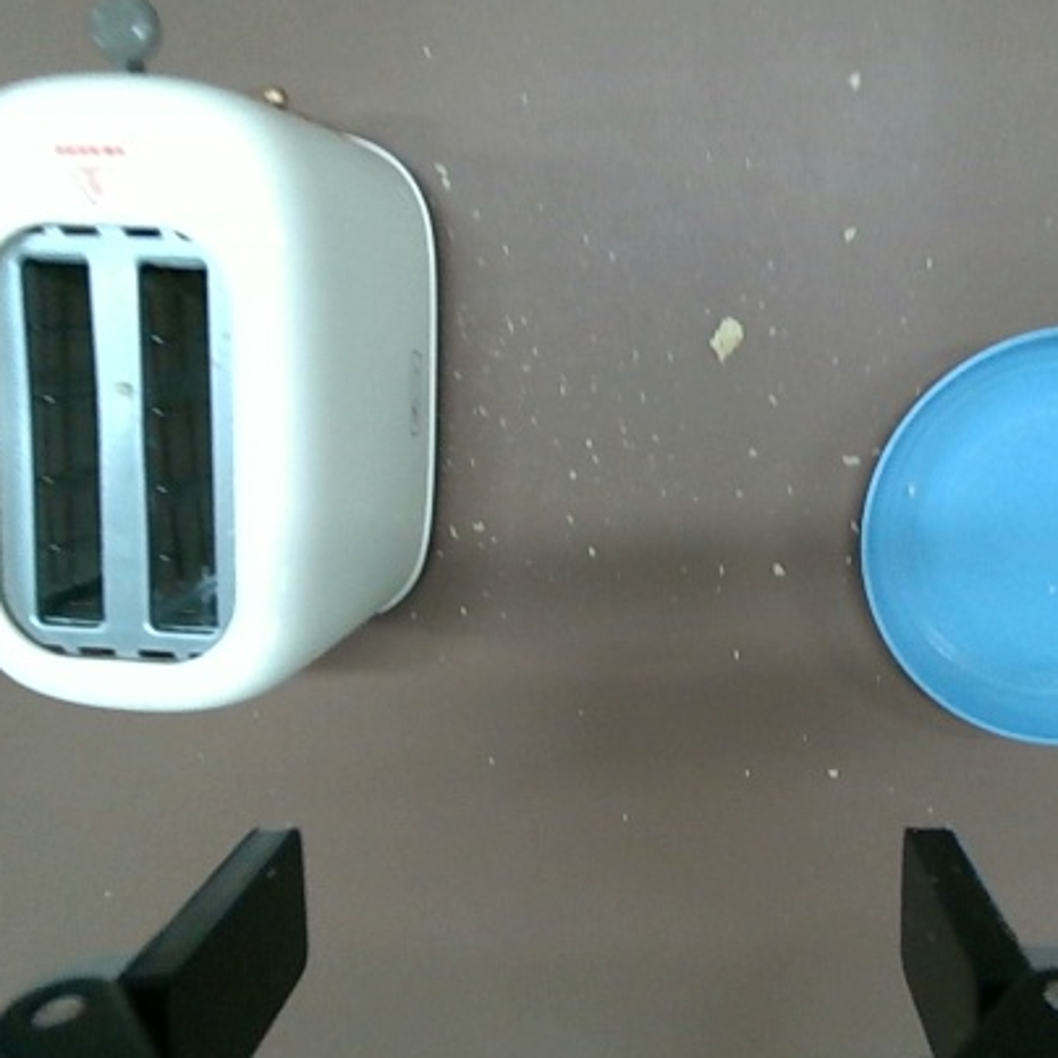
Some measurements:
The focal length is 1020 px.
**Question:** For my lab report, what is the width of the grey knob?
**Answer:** I'd put it at 0.025 m.

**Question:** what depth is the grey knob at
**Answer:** The camera is 0.339 m from the grey knob.

